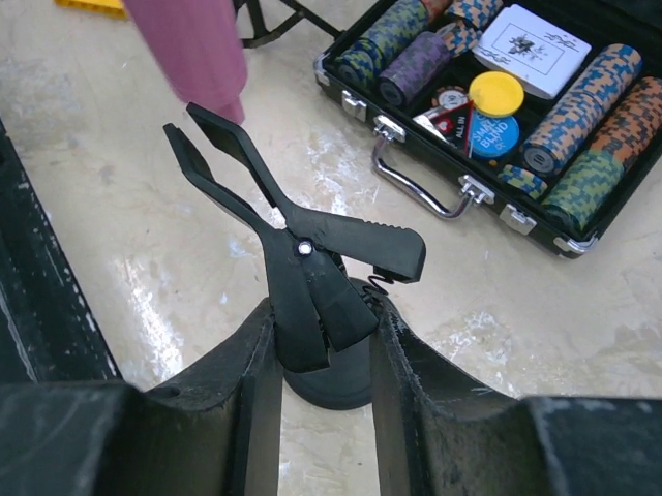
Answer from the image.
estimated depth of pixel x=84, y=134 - 46.9 centimetres
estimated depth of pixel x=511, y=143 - 41.1 centimetres
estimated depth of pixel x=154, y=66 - 49.2 centimetres
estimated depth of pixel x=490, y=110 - 41.5 centimetres
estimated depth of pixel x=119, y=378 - 38.3 centimetres
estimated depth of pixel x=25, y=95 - 49.2 centimetres
